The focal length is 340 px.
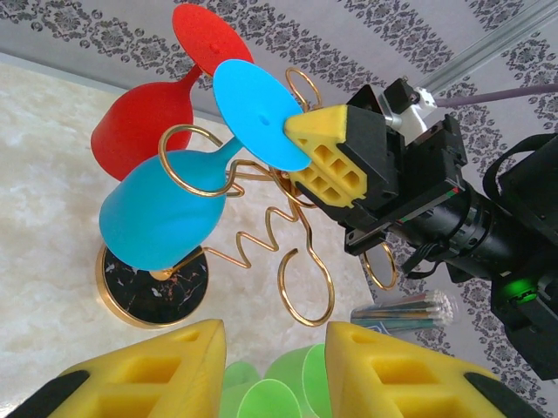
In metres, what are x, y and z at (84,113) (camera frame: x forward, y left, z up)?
(0.506, 0.282, 0.146)

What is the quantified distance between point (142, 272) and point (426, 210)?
364 millimetres

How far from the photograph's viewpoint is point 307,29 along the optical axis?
1.923 feet

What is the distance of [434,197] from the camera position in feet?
0.63

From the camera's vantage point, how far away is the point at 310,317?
0.65 m

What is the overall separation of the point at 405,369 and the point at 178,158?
0.669ft

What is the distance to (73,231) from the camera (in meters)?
0.43

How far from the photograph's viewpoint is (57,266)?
1.321ft

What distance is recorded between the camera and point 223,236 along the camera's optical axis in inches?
23.24

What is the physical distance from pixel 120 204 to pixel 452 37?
2.403 feet

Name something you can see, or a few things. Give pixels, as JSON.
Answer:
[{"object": "wine glass rack", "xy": [179, 283]}, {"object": "blue wine glass", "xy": [161, 213]}]

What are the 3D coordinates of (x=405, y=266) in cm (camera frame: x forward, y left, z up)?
(23.9, -9.3, -3.8)

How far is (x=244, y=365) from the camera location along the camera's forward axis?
1.683 feet

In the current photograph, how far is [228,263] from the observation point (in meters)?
0.57

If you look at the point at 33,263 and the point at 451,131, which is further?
the point at 33,263

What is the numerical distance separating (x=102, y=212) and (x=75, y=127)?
28.3 cm

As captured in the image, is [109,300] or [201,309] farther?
[201,309]

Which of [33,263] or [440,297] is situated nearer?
[33,263]
